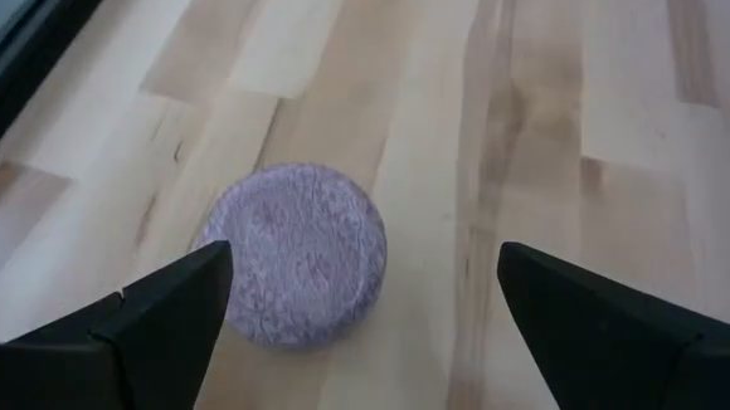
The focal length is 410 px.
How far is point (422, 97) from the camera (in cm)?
20.2
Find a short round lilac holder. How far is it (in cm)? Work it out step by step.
Position in the image: (295, 255)
Endpoints: (263, 170), (332, 336)
Size in pixels = √((332 - 263)² + (336 - 170)²) = 180 px
Real size ≈ 5.8 cm
Distance = focal length · real size / size in pixels = 410 · 5.8 / 180 = 13.2 cm
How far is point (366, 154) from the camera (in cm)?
18.8
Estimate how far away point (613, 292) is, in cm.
7.5
